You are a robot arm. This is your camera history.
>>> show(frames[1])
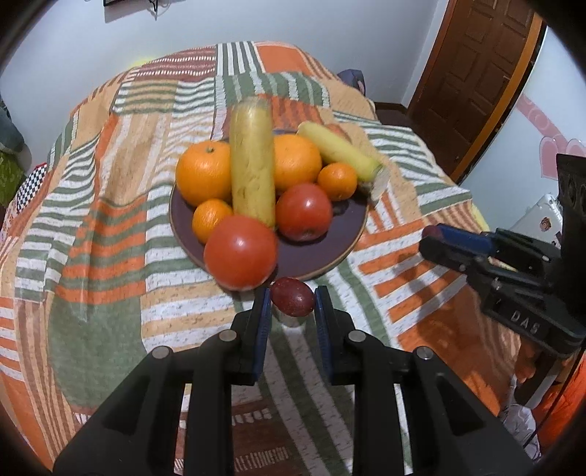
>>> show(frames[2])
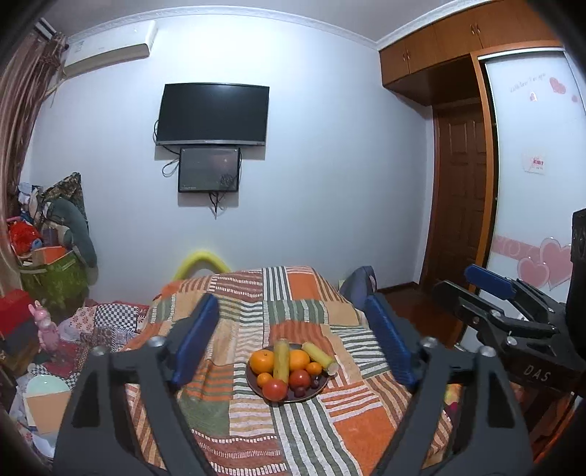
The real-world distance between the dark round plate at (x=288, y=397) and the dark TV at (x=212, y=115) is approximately 148.8 cm.
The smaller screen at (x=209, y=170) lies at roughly 129.7 cm from the camera.
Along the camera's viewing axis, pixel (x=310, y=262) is 176.1 cm out.
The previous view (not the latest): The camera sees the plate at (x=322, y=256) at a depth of 18.4 cm.
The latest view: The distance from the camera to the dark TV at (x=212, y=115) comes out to 122.5 cm.
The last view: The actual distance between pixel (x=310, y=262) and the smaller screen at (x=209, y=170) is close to 101.4 cm.
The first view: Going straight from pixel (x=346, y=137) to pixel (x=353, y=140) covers 1.0 cm.
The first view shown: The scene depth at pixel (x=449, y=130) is 142.7 cm.
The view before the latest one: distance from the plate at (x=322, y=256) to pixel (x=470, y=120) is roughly 195.9 cm
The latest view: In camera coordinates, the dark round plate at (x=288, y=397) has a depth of 38.4 cm.
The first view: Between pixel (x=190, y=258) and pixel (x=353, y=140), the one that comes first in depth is pixel (x=190, y=258).
